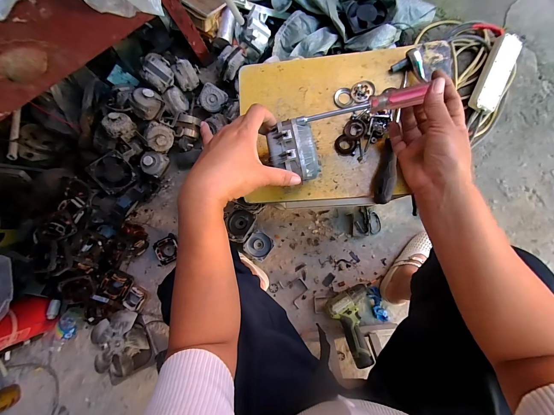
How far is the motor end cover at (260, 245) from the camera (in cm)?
84.6
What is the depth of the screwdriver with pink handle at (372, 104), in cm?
32.7
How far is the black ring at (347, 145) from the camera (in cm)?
40.9
